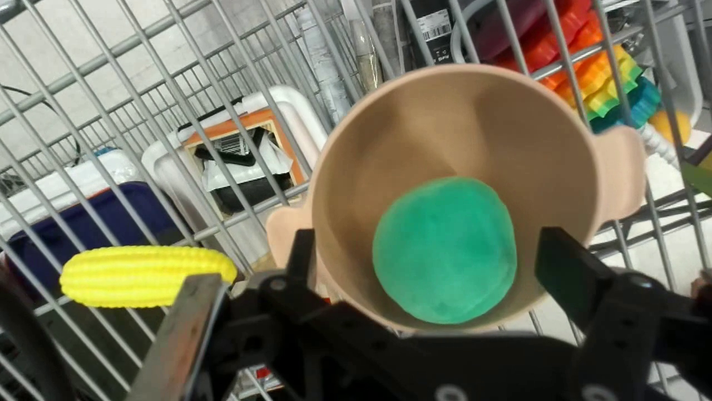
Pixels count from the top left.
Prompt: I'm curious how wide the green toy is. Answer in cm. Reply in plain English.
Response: Probably around 6.8 cm.

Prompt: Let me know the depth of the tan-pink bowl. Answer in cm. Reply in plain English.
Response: 18.8 cm, roughly.

